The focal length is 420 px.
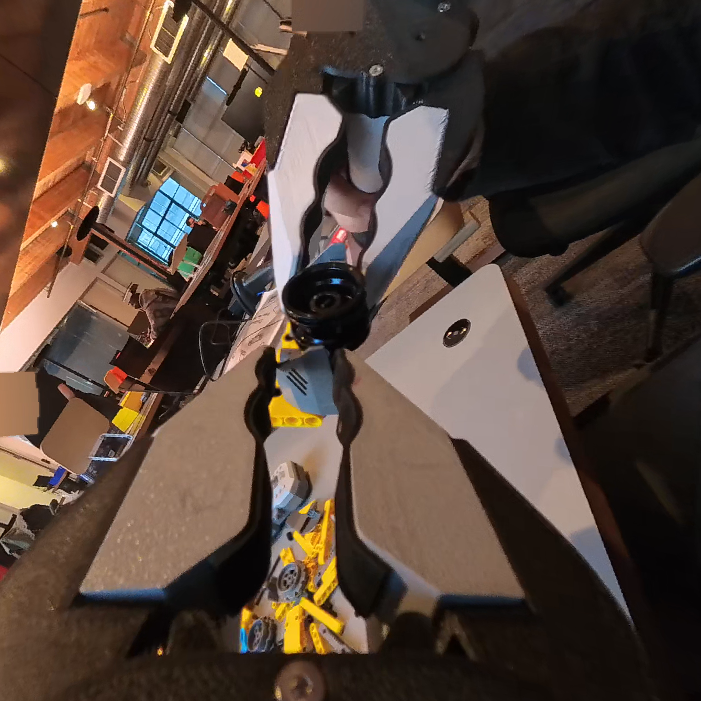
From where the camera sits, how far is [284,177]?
190 mm

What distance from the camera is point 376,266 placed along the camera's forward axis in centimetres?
17.7

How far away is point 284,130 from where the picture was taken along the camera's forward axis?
0.198 meters

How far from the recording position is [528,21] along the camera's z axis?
73.1cm

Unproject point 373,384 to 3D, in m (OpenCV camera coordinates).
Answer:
(0.005, 0.009, 0.113)

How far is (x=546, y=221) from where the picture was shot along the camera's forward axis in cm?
87.4

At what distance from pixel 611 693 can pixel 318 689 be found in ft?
0.122

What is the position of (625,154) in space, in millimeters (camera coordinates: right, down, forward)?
(182, -130, 324)

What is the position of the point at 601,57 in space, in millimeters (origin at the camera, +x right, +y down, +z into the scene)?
(146, -172, 290)

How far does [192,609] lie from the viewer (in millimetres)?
59

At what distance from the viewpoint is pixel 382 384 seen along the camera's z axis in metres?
0.114

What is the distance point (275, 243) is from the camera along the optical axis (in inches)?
7.38

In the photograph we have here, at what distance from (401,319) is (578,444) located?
1470 millimetres

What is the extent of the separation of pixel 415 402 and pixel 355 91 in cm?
30.3

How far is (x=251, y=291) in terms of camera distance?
34.99 inches
